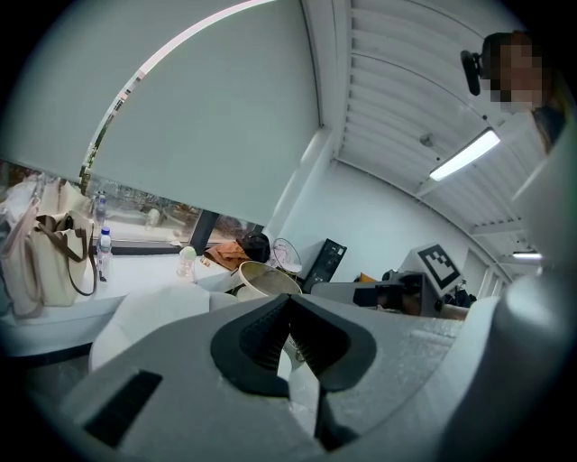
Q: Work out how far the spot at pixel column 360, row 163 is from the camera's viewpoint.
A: 2.65 m from the camera.
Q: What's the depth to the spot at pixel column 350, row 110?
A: Around 1.65 m.
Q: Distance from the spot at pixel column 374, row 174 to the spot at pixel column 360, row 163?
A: It comes to 0.39 m.
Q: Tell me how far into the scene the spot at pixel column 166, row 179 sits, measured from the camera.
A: I'd estimate 0.52 m.
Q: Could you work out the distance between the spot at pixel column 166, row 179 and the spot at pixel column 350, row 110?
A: Looks like 2.51 m.
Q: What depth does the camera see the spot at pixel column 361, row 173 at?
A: It's 2.76 m away.
